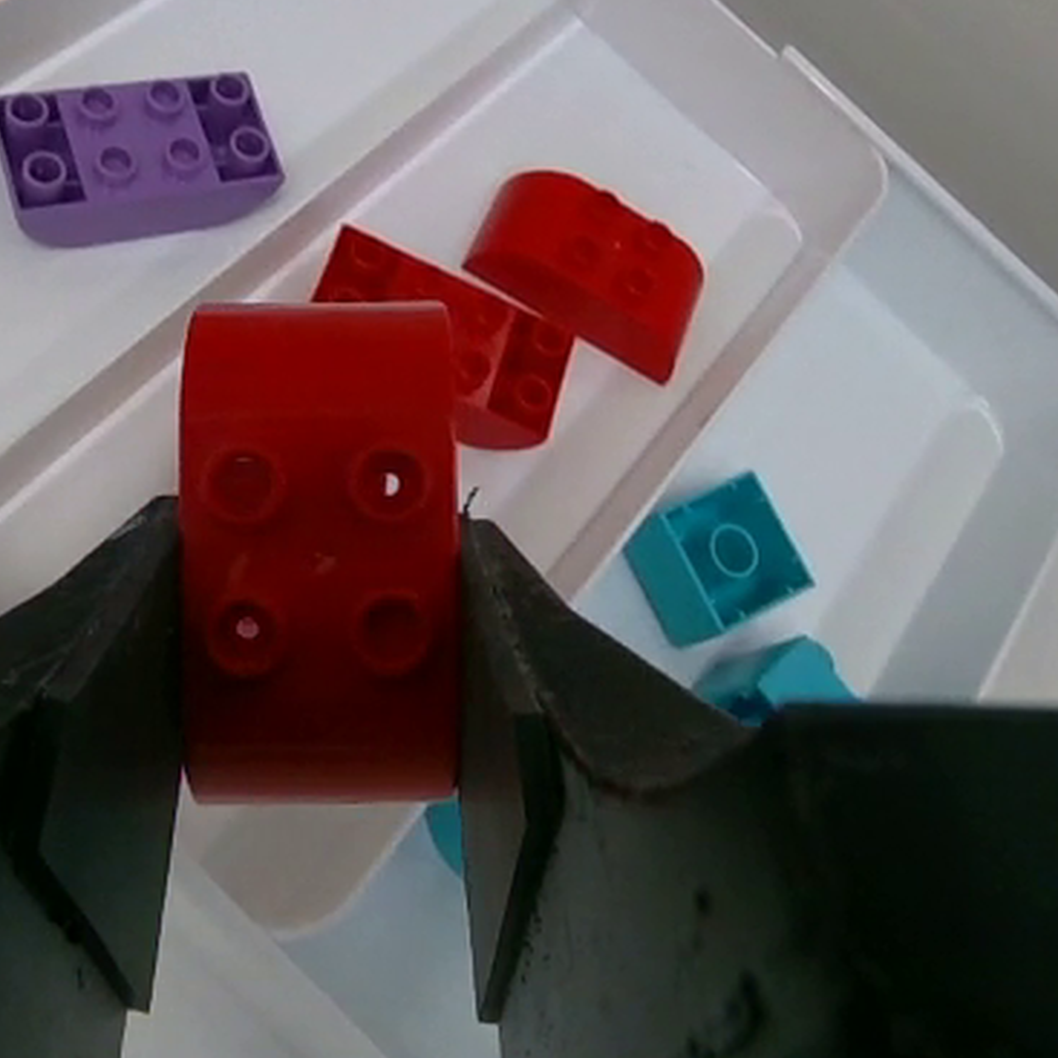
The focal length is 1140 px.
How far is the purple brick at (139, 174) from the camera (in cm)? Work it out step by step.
True size ≈ 3.5 cm
Opposite edges: (127, 86), (148, 234)
Size in the image = √((148 - 127)² + (234 - 86)²) = 149 px
Depth = focal length · true size / size in the image = 1140 · 3.5 / 149 = 26.8 cm
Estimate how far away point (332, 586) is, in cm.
12.5
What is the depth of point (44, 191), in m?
0.248
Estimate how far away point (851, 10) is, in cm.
39.8
